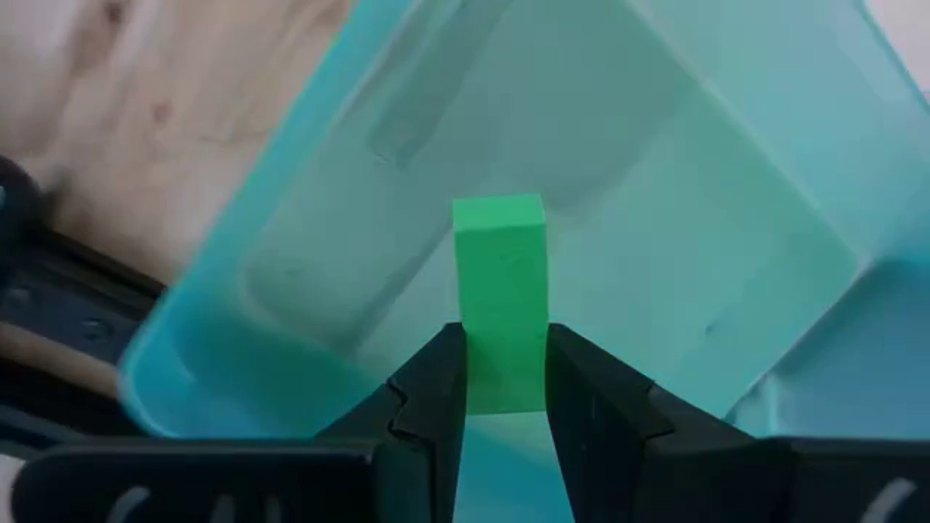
Teleop here, how wide is the green eraser so I can set the jaws?
Answer:
around 1.8 centimeters
What's the biggest dimension of the green eraser?
Answer:
around 4.7 centimeters
